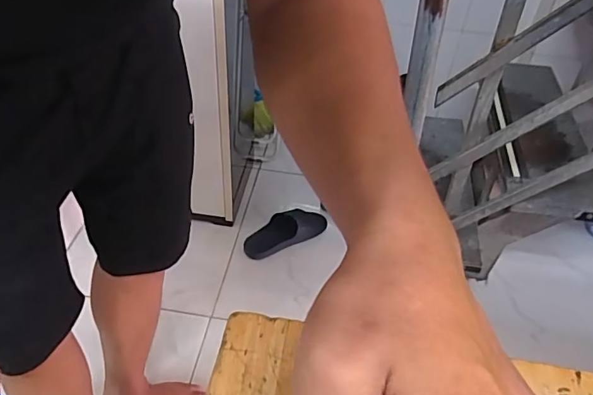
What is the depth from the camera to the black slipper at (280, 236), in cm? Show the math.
Opposite edges: (243, 249), (324, 216)
Physical size across the view ≈ 25.6 cm
Apparent size = √((324 - 243)² + (249 - 216)²) = 87 px
Focal length ≈ 490 px
Depth = focal length × physical size / apparent size = 490 × 25.6 / 87 = 144.2 cm
